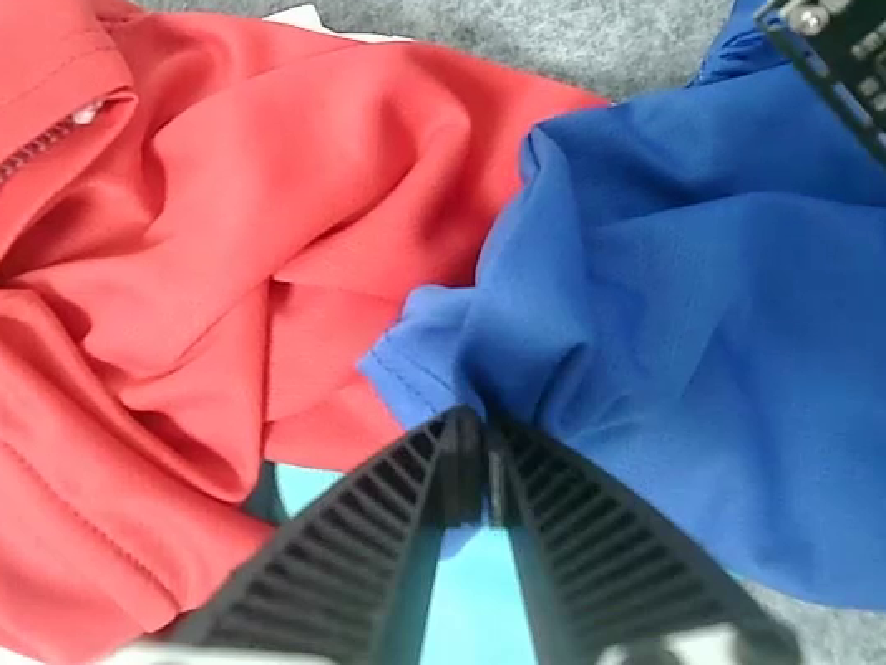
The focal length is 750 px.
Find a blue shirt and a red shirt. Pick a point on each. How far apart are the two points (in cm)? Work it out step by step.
Blue shirt: pixel (744, 330), depth ≈ 16.5 cm
Red shirt: pixel (211, 232), depth ≈ 15.9 cm
Difference in the image plane ≈ 11.7 cm
Depth difference = 16.5 - 15.9 = 0.6 cm
Distance = sqrt(difference in the image plane^2 + depth difference^2) = sqrt(11.7^2 + 0.6^2) = 11.7 cm
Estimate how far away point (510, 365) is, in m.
0.135
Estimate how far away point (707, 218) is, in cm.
16.4
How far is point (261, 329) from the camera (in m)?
0.160
